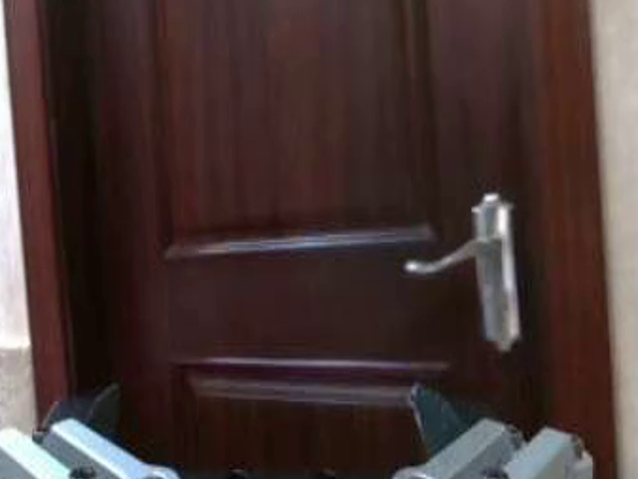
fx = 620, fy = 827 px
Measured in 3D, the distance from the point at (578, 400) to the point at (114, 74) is 31.0 inches.
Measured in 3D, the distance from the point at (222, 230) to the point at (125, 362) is 10.6 inches.
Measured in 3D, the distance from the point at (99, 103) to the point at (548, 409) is 30.8 inches.
